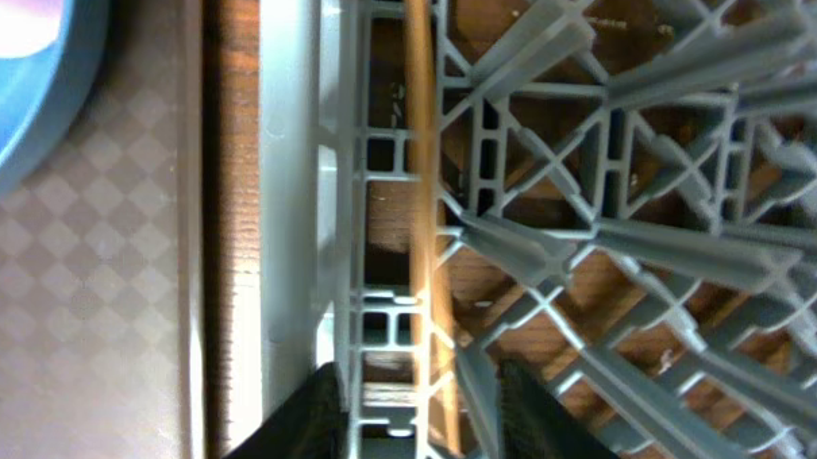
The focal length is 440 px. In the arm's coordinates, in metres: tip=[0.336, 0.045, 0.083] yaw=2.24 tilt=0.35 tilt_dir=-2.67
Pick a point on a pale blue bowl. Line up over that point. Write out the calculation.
Pale blue bowl: at (56, 95)
Going straight down, the gripper lands at: (397, 309)
Offset right in the picture ≈ -0.103 m
Offset up in the picture ≈ 0.074 m
Picture right, in the arm's axes = (cos(yaw), sin(yaw)) = (cos(2.24), sin(2.24)) = (-0.620, 0.784)
Picture up, in the arm's axes = (-sin(yaw), cos(yaw)) = (-0.784, -0.620)
Move = offset right × picture right + offset up × picture up = -0.103 × (-0.620, 0.784) + 0.074 × (-0.784, -0.620) = (0.006, -0.127) m
Target = tip + move = (0.336, 0.045) + (0.006, -0.127) = (0.342, -0.082) m
Distance to move = √(0.006² + (-0.127)²) = 0.127 m
Lined up to begin with (within 0.02 m)? 0.127 ≥ 0.02, so no
